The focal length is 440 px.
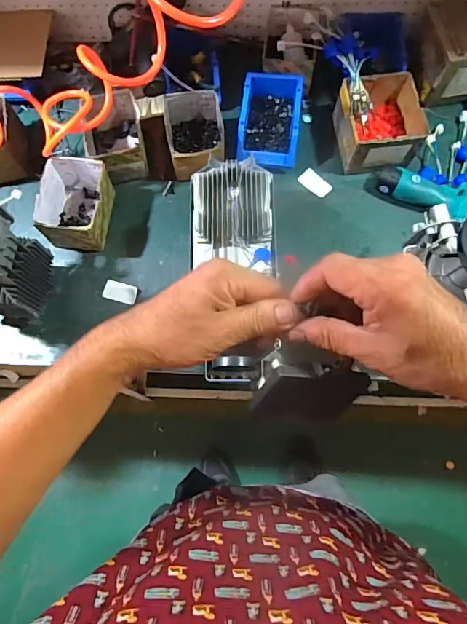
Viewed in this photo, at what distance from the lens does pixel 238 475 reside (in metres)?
1.381

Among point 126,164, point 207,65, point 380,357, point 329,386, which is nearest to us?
point 380,357

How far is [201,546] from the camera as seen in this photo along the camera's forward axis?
0.330 m

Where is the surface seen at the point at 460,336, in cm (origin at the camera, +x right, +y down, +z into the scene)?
(14.0, 1.4, 28.1)

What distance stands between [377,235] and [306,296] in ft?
1.969

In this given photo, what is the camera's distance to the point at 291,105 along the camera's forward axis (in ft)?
2.959

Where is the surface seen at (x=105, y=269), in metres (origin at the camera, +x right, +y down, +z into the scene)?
(-0.256, -0.086, 0.854)

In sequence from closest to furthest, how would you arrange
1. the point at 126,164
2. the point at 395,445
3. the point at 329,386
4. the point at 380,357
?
the point at 380,357 → the point at 329,386 → the point at 126,164 → the point at 395,445

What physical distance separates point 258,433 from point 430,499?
0.578 m

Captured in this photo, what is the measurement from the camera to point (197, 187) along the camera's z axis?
0.674m

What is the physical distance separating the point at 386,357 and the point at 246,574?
16.8 cm

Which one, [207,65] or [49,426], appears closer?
[49,426]

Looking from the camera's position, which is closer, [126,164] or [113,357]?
[113,357]

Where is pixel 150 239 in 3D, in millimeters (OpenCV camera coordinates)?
(-169, -147, 867)

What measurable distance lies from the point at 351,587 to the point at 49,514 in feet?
4.169

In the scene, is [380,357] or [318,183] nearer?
[380,357]

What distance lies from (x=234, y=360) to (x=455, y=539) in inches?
45.95

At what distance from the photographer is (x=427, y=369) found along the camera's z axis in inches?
11.37

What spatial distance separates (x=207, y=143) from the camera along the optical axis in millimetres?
915

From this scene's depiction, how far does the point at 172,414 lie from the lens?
4.751ft

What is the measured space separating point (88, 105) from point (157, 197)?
22.1cm

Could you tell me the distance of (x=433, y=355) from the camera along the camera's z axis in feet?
0.931

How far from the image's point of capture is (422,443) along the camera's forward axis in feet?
4.864
